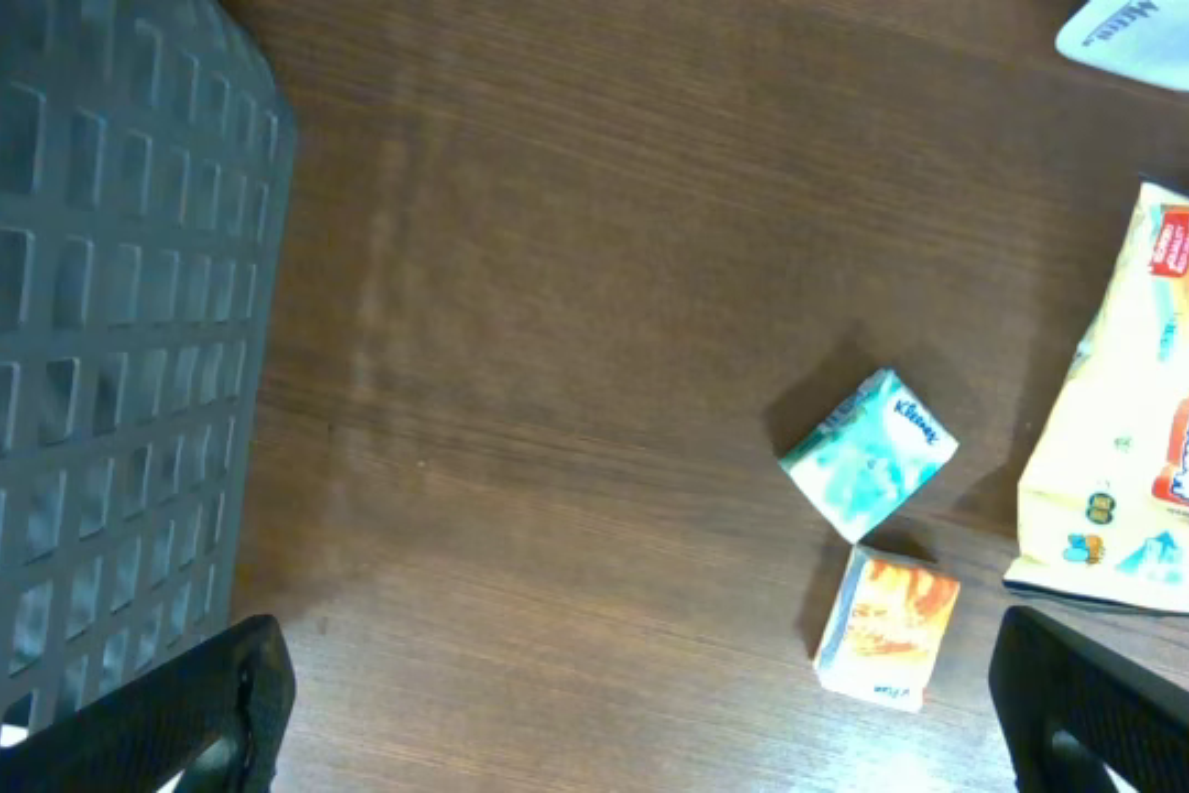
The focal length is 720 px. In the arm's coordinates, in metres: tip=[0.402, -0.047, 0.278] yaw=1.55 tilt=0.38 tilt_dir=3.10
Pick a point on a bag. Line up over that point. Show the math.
Bag: pixel (1176, 474)
Going straight down, the gripper lands at: (643, 423)
Error right in the image ~ 0.253 m
Error up in the image ~ -0.018 m
Image right, in the arm's axes = (cos(yaw), sin(yaw)) = (cos(1.55), sin(1.55)) = (0.021, 1.000)
Image up, in the arm's axes = (-sin(yaw), cos(yaw)) = (-1.000, 0.021)
Move = error right * image right + error up * image up = 0.253 * (0.021, 1.000) + (-0.018) * (-1.000, 0.021) = (0.023, 0.253) m
Target = tip + move = (0.402, -0.047) + (0.023, 0.253) = (0.425, 0.206) m
Length of the move = sqrt(0.023**2 + 0.253**2) = 0.254 m
Lined up to begin with (within 0.02 m)? 0.254 >= 0.02, so no
